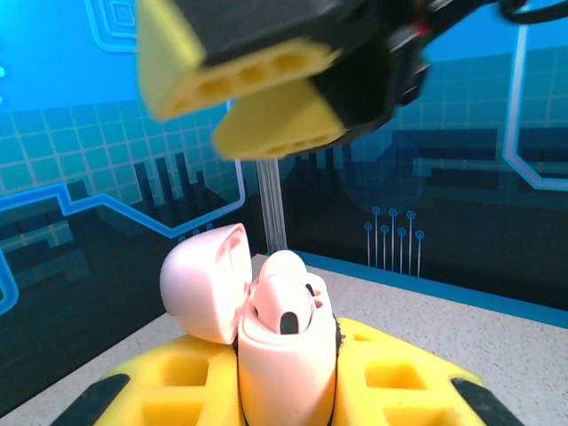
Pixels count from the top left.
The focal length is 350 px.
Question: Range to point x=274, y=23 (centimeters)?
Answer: 8.0

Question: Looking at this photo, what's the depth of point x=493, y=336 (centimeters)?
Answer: 52.1

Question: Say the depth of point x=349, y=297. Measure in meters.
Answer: 0.661

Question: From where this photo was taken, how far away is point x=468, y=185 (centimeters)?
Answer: 60.0

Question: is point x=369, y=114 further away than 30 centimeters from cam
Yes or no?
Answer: no

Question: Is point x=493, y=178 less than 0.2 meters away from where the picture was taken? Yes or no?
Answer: no

